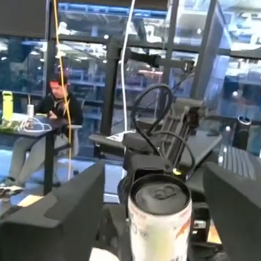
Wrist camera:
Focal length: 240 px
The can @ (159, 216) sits 9.7 cm from the gripper's fingertips.
